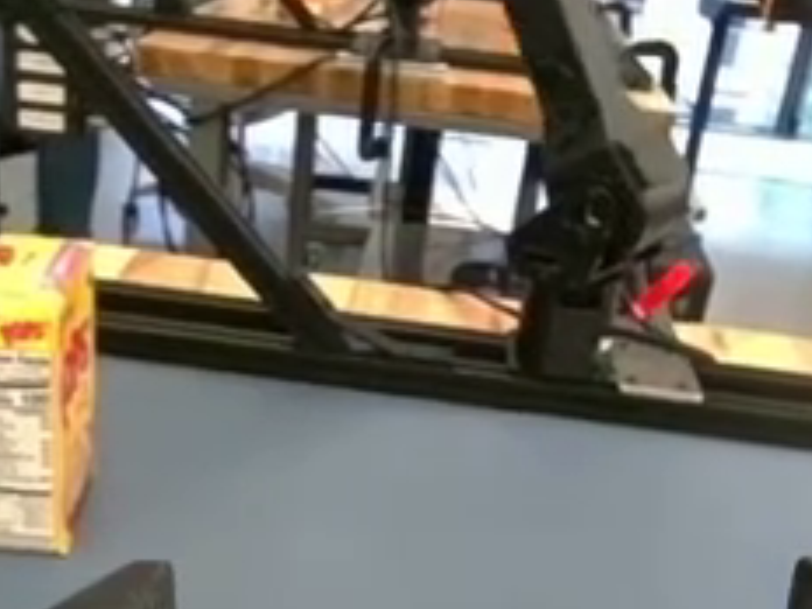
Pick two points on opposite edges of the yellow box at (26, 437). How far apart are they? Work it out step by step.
Real span ≈ 13.3 cm
Edges: (20, 239), (30, 547)
Span in the image = √((30 - 20)² + (547 - 239)²) = 308 px
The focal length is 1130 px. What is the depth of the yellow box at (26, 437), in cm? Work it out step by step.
Distance = focal length · real span / span in the image = 1130 · 13.3 / 308 = 48.8 cm
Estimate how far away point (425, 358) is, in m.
0.686
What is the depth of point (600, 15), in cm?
63.9
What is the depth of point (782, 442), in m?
0.682
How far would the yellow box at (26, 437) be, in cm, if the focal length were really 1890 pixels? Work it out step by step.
Distance = focal length · real span / span in the image = 1890 · 13.3 / 308 = 81.6 cm
